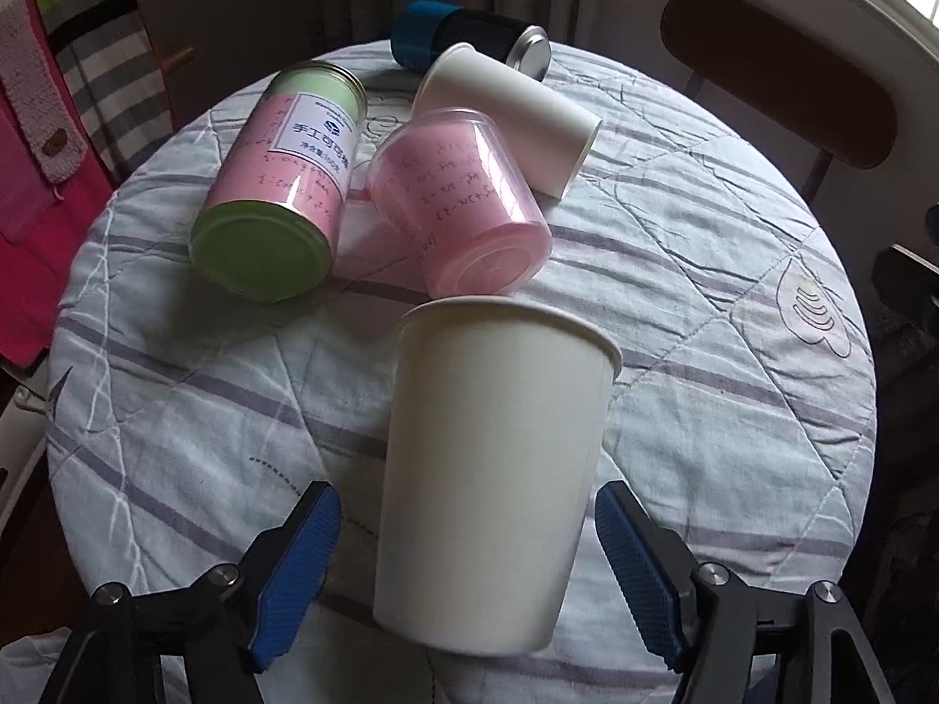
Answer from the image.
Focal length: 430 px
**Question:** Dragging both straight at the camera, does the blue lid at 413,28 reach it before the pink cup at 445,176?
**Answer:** No.

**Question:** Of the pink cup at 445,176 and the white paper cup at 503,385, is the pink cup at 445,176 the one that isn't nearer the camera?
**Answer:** Yes.

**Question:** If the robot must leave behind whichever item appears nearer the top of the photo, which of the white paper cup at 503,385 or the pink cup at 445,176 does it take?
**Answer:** The white paper cup.

